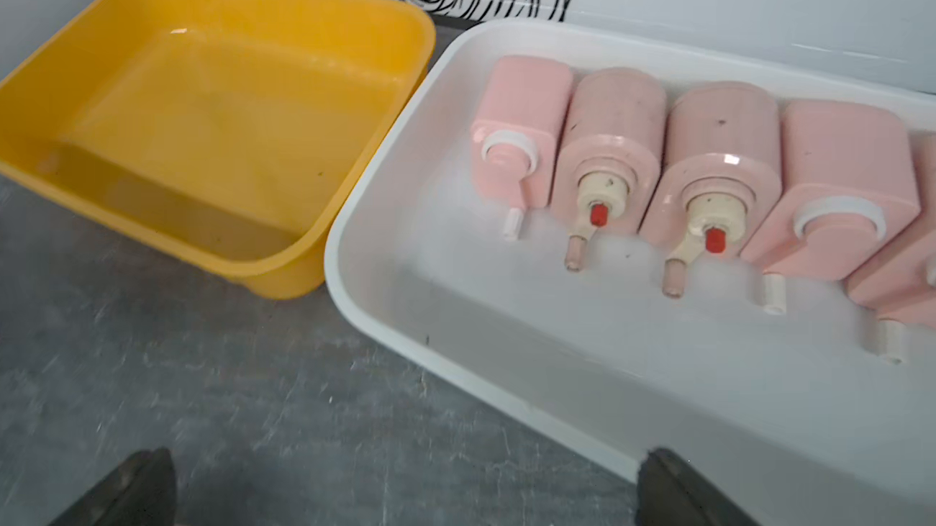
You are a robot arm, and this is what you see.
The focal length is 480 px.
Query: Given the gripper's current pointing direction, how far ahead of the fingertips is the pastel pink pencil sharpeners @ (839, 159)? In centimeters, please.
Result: 16.0 cm.
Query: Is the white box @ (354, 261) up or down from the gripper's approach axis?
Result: Down.
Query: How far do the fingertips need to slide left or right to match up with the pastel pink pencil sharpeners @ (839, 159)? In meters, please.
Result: Right: 0.214 m.
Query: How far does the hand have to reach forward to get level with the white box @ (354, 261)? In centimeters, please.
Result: 17.8 cm.
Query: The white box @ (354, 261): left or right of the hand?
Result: Left.
